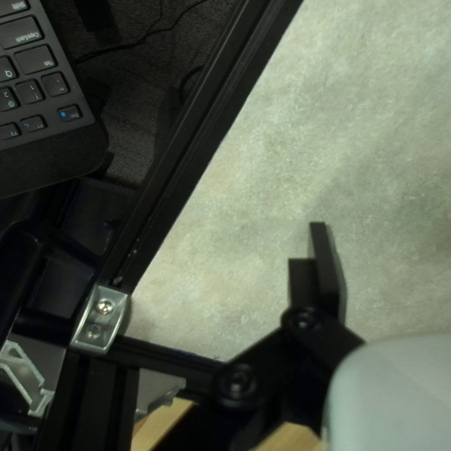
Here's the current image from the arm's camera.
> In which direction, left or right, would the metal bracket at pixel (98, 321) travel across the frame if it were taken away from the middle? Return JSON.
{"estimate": "left"}
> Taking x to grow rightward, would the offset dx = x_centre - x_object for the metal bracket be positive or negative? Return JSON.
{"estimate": "positive"}
